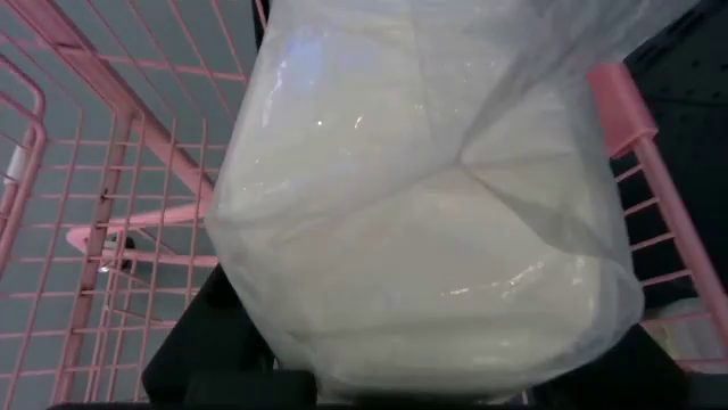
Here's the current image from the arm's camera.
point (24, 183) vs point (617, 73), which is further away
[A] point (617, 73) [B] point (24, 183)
B
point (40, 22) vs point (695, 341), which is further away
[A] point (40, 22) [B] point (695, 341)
B
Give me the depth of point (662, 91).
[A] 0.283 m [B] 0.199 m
A
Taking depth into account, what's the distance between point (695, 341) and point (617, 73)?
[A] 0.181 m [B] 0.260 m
B
